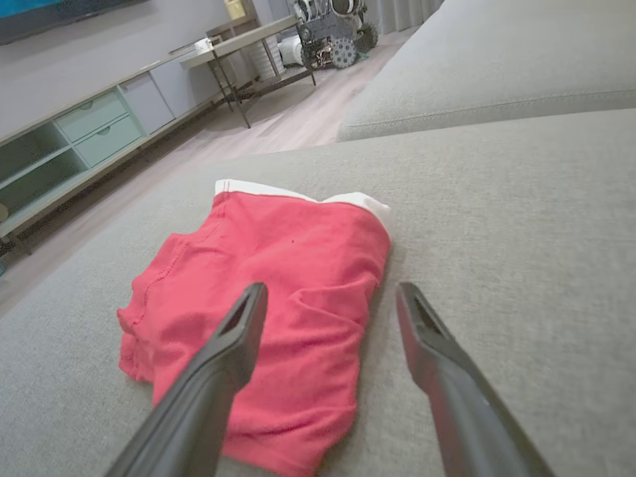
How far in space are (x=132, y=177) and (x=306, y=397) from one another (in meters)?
2.362

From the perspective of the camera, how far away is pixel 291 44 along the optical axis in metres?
3.132

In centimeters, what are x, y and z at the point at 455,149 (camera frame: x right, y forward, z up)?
(12.6, 30.2, 8.1)

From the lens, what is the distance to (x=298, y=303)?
15.9 cm

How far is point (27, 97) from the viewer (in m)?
1.836

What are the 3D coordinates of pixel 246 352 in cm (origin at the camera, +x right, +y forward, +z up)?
(-1.8, 8.0, -2.9)

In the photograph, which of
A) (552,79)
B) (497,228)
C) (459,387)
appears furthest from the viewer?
(552,79)

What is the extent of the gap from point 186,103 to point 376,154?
2.414m

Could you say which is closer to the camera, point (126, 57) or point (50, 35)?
point (50, 35)

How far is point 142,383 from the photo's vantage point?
0.693 ft

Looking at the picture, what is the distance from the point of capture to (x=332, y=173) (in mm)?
344

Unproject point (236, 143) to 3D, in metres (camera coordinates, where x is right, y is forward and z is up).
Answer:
(-0.463, 1.936, 0.541)

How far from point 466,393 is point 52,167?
7.538 feet

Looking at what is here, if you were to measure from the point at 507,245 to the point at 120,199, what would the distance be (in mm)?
2077

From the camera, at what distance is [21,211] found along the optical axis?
166.6 cm

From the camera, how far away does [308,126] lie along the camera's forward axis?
69.85 inches

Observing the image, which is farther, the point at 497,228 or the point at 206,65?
the point at 206,65

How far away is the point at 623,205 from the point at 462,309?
11.6 cm

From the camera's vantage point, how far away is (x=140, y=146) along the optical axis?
216.6 centimetres

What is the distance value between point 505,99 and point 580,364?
44.4 centimetres

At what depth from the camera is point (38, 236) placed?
185.3 centimetres

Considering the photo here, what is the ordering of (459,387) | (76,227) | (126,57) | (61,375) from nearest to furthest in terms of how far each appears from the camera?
(459,387) → (61,375) → (76,227) → (126,57)

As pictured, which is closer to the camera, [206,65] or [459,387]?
[459,387]
